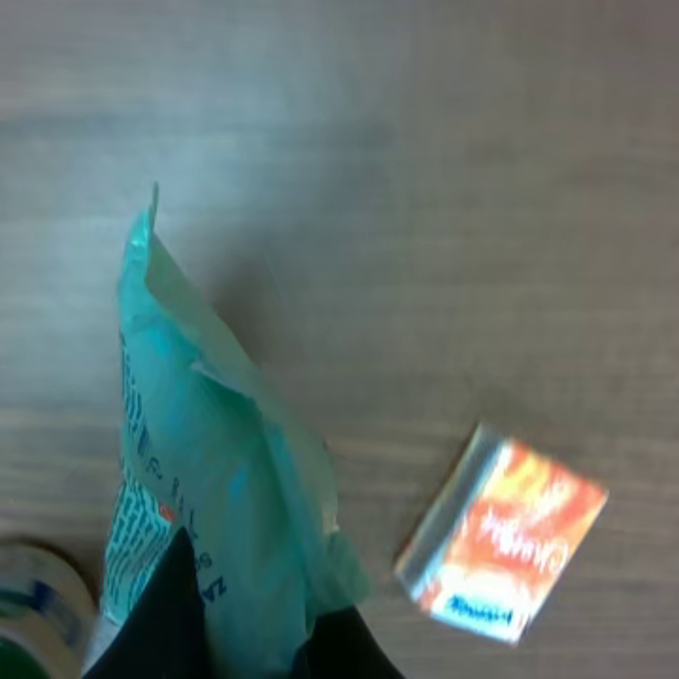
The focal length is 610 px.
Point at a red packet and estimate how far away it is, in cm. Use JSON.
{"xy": [515, 508], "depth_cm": 23.9}
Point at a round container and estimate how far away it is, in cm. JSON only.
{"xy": [4, 621], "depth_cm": 19.7}
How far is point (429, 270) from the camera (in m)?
0.25
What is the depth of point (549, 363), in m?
0.26
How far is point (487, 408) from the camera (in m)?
0.26
